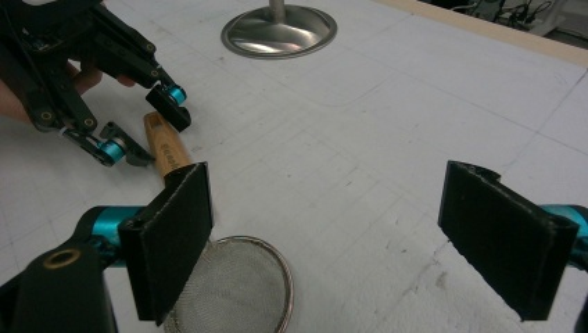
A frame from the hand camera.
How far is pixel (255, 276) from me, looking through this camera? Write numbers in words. Eighteen centimetres.
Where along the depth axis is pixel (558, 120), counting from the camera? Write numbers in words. Twenty-five centimetres.
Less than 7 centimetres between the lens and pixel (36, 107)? No.
